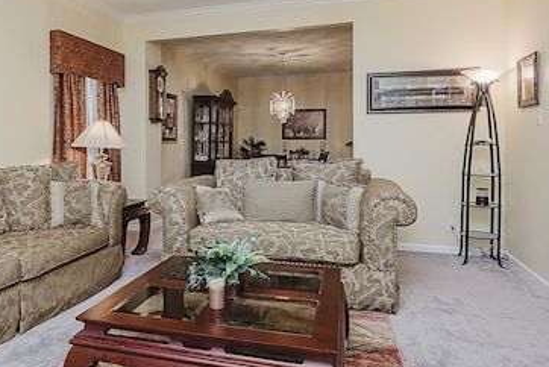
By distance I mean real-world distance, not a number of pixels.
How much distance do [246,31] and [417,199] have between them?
99.2 inches

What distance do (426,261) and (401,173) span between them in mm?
886

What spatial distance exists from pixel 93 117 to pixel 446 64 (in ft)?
12.0

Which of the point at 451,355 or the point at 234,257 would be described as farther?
the point at 451,355

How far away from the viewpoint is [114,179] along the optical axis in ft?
15.9

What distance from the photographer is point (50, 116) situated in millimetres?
3936

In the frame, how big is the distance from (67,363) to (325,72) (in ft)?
25.0

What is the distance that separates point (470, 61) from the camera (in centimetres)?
454

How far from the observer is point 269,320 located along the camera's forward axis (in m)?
1.82

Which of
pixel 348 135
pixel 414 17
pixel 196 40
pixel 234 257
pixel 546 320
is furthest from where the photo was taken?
pixel 348 135

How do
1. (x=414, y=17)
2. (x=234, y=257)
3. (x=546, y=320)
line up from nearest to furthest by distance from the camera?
(x=234, y=257)
(x=546, y=320)
(x=414, y=17)

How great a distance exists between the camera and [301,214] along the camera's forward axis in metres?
3.53

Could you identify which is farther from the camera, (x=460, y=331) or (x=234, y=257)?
(x=460, y=331)

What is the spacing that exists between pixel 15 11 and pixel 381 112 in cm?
357

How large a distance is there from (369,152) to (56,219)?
3089 mm

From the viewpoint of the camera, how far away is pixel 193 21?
4983mm

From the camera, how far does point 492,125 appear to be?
451cm

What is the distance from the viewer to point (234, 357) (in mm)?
1590

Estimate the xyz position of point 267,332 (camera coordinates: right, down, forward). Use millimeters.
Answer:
(-37, 520, 1675)

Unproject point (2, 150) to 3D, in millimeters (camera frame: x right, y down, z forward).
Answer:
(-2215, -259, 3374)

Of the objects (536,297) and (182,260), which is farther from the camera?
(536,297)

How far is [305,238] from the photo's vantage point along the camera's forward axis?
3123mm

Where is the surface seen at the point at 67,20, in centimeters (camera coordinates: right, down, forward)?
(-203, -159, 403)
